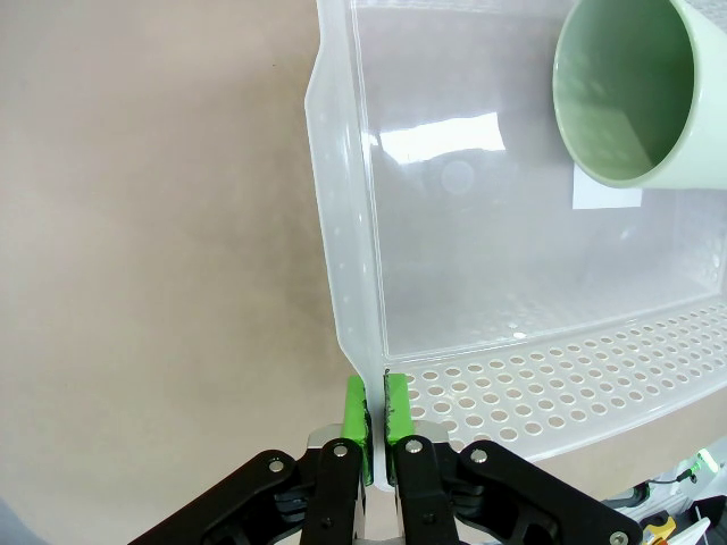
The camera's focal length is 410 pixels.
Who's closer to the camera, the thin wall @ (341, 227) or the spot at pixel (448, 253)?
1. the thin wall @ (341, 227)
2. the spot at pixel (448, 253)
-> 1. the thin wall @ (341, 227)
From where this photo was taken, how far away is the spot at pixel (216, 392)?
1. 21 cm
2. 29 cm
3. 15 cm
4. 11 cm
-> 1. 21 cm
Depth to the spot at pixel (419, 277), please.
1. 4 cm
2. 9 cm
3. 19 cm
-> 3. 19 cm
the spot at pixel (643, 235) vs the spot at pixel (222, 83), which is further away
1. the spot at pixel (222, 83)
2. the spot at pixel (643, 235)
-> 2. the spot at pixel (643, 235)
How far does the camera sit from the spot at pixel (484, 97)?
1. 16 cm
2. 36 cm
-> 1. 16 cm
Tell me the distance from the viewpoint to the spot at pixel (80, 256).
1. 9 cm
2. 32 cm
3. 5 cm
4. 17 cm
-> 4. 17 cm
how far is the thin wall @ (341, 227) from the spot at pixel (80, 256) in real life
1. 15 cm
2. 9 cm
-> 1. 15 cm
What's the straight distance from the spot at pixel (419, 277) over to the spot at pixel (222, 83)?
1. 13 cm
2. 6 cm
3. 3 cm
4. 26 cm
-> 1. 13 cm
